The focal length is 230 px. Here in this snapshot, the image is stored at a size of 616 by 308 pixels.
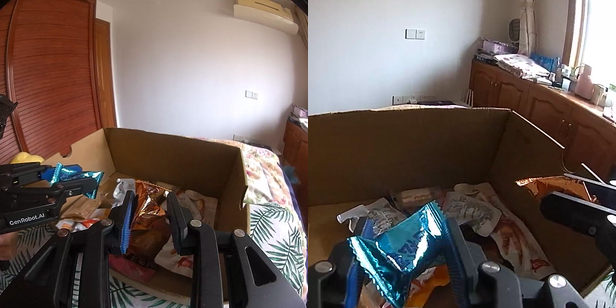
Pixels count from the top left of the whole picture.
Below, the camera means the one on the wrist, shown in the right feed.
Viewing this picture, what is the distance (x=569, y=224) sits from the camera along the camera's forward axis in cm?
12.0

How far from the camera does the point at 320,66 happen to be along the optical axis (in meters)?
1.419

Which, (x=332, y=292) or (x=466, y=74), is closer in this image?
(x=332, y=292)

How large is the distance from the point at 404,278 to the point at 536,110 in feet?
5.240

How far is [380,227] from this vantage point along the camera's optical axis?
0.737 feet

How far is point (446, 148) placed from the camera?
292 mm

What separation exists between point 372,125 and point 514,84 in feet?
5.296

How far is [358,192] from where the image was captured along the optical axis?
0.265 m

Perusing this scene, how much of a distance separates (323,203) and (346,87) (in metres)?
1.682

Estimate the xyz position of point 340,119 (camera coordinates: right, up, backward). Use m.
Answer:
(-0.125, 0.038, -0.211)

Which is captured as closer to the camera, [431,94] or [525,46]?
[525,46]

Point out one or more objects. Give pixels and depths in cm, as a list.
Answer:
- blue foil packet (407,251): 9.4 cm

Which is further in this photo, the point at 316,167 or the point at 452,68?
the point at 452,68

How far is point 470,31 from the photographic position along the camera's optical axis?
1905 millimetres

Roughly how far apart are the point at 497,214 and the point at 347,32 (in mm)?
1747

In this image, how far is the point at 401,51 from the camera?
1.712m

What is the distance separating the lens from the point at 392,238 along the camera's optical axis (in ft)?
0.329

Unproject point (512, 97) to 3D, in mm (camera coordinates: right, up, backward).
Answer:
(407, 435, -1726)
